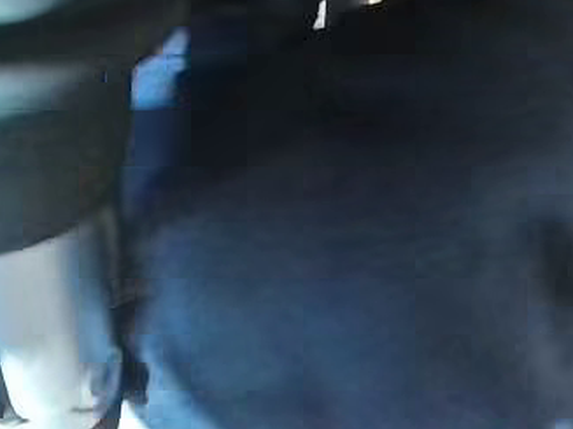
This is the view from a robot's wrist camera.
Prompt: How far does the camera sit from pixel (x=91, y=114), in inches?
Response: 2.4 inches.

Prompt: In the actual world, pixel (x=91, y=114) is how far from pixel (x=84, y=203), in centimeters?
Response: 1.3 centimeters.

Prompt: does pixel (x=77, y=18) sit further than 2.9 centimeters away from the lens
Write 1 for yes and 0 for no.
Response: 1

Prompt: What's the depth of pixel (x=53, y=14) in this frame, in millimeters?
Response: 51 millimeters.

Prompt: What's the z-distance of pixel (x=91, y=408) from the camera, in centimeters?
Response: 9.3 centimeters.

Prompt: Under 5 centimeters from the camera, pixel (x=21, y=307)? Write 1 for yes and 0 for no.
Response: 0

